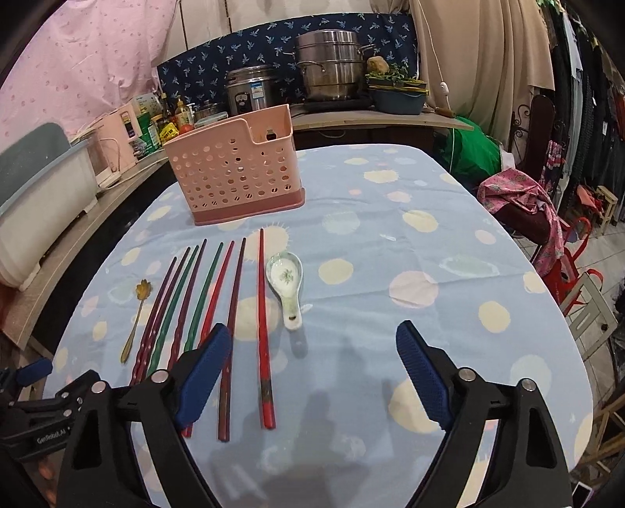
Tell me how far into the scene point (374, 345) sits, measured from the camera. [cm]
Roughly 18.1 cm.

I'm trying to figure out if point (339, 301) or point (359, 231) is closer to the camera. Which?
Point (339, 301).

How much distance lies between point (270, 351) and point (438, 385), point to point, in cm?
Roughly 15.2 cm.

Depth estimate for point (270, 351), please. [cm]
Roughly 19.1 cm.

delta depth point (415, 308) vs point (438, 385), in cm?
Roughly 13.4 cm.

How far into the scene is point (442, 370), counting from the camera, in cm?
Roughly 6.9 cm.

